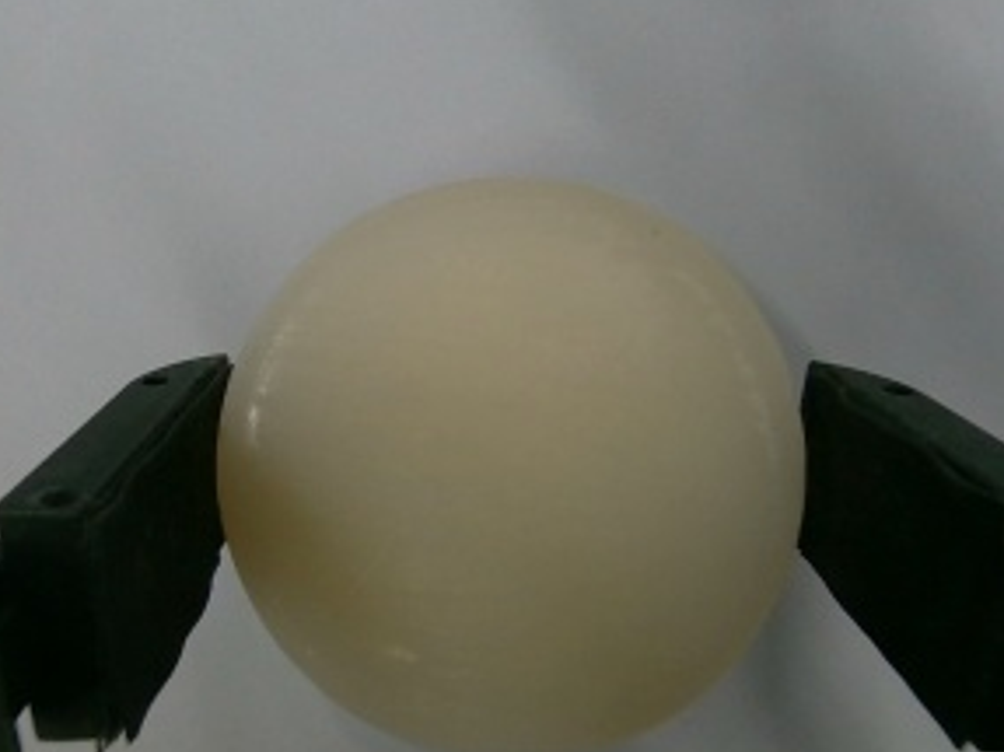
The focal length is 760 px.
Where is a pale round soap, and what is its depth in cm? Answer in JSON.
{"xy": [512, 435], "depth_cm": 7.5}
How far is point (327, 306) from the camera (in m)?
0.08
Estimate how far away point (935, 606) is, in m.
0.07
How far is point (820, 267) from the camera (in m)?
0.11
